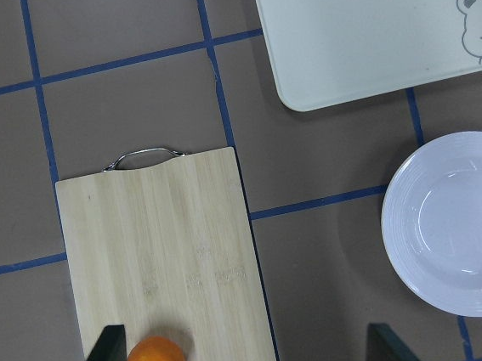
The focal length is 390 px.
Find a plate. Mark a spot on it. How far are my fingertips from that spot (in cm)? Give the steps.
Where the fingertips would meet: at (242, 334), depth ≈ 16.0 cm
Plate: at (432, 211), depth ≈ 49.6 cm
Forward = object depth - fingertip depth = 49.6 - 16.0 = 33.6 cm
Right of the fingertips ≈ 26.5 cm
Down from the fingertips ≈ -3.5 cm
Total distance = sqrt(forward^2 + right^2 + down^2) = sqrt(33.6^2 + 26.5^2 + (-3.5)^2) = 42.9 cm
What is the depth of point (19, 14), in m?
0.542
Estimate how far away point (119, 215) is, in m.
0.516
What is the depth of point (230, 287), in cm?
50.4
